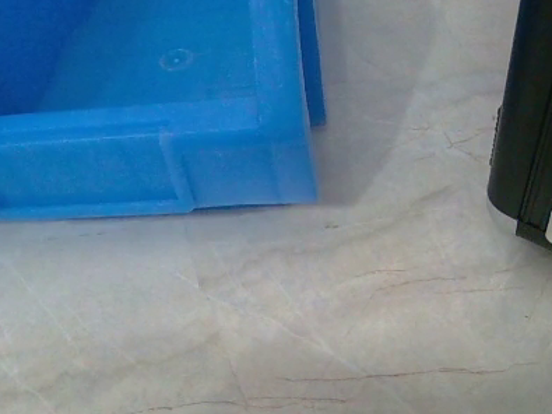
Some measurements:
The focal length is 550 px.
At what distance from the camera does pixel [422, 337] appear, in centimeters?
16

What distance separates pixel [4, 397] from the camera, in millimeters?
173

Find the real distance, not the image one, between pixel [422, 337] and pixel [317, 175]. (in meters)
0.08

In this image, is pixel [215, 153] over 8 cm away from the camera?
Yes

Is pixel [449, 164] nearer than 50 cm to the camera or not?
Yes

